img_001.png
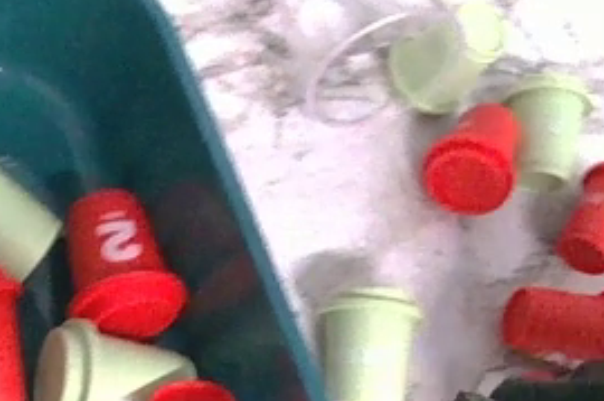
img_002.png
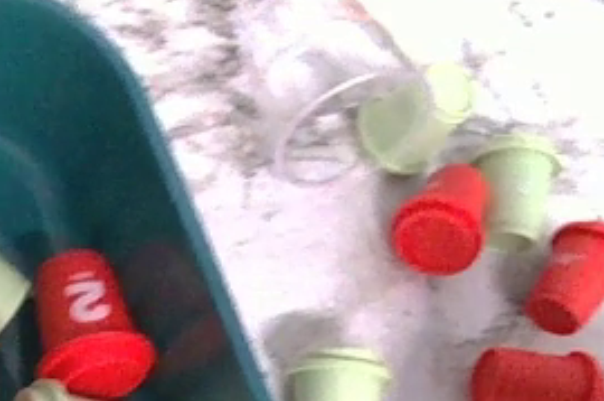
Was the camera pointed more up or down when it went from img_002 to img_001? Down
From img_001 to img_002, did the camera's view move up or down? Up
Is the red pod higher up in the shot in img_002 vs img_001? No
